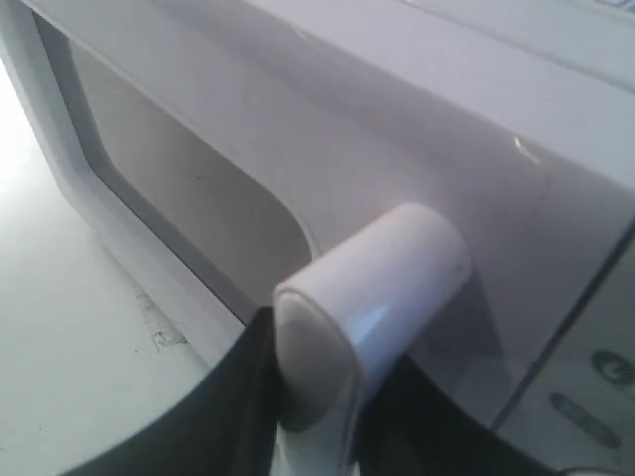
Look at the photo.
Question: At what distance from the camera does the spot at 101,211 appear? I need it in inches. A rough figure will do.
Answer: The estimated depth of the spot at 101,211 from the camera is 14 in.

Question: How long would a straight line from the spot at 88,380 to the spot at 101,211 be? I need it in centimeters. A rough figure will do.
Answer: The estimated distance from the spot at 101,211 to the spot at 88,380 is 12 cm.

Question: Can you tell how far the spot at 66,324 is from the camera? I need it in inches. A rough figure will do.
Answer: The range from the camera to the spot at 66,324 is 14 in.

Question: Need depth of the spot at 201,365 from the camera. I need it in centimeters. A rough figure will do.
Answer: The distance from the camera to the spot at 201,365 is 32 cm.

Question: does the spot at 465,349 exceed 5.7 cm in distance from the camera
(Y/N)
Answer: Y

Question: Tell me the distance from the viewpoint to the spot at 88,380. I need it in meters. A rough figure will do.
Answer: Seen from the camera, the spot at 88,380 lies at a depth of 0.32 m.

